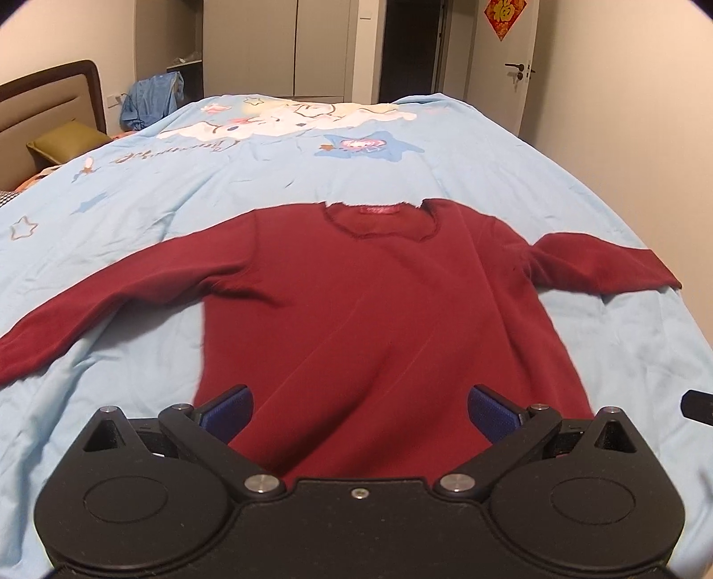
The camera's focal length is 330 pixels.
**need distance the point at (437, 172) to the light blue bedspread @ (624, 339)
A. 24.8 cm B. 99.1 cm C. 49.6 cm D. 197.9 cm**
C.

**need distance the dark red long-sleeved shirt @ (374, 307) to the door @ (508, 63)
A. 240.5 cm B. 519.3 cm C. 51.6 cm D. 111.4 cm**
A.

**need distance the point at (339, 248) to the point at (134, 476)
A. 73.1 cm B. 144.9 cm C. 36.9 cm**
C.

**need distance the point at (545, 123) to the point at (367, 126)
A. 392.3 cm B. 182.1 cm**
B.

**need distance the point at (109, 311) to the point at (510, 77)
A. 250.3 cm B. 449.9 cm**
A.

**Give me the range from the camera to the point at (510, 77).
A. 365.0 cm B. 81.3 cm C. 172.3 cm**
C.

